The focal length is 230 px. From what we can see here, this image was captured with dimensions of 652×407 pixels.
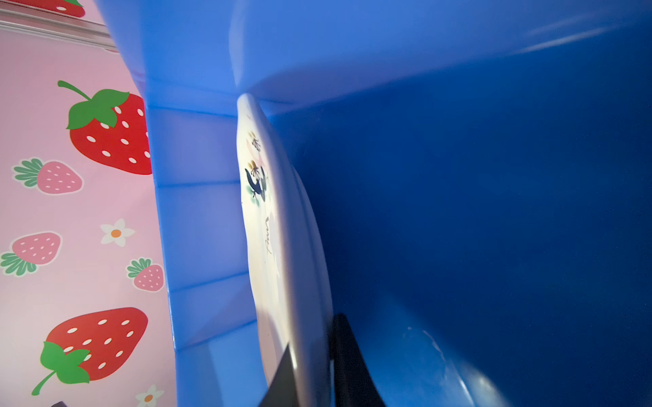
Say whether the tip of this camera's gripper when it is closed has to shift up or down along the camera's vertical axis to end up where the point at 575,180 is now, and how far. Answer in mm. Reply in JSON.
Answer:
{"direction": "up", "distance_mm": 54}

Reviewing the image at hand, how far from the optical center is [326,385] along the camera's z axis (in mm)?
70

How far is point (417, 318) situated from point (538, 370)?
1.51 inches

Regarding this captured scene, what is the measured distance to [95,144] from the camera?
51.3 centimetres

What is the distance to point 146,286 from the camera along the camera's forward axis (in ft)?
1.945

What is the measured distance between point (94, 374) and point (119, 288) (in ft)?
0.645

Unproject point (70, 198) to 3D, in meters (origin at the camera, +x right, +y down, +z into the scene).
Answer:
(-0.551, 0.001, 0.499)

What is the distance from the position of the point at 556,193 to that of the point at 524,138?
1.5cm

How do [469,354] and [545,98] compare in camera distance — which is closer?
[545,98]

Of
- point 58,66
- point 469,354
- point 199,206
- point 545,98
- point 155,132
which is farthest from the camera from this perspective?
point 58,66

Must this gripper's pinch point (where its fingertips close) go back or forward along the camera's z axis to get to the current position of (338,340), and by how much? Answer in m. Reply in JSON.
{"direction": "back", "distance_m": 0.018}

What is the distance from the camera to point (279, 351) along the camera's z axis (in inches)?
3.10

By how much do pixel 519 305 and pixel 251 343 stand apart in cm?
24.3

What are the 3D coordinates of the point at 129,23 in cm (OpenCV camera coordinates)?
(-5.3, -4.5, 6.3)

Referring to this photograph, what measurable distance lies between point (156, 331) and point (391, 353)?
746mm

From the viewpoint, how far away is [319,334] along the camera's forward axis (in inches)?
2.88

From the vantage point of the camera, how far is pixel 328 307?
3.23 inches

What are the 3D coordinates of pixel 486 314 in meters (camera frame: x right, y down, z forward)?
(0.053, 0.035, 0.074)

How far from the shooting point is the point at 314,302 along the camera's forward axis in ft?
0.245

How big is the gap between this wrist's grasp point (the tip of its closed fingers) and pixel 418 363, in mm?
45

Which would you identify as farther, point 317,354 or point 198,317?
point 198,317

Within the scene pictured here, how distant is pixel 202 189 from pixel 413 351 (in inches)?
8.06

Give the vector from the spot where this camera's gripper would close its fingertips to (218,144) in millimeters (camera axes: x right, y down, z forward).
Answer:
(-96, -97, 119)

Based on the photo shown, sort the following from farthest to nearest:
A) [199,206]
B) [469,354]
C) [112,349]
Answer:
[112,349] > [199,206] > [469,354]

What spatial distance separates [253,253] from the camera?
0.207m

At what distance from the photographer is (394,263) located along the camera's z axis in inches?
4.09
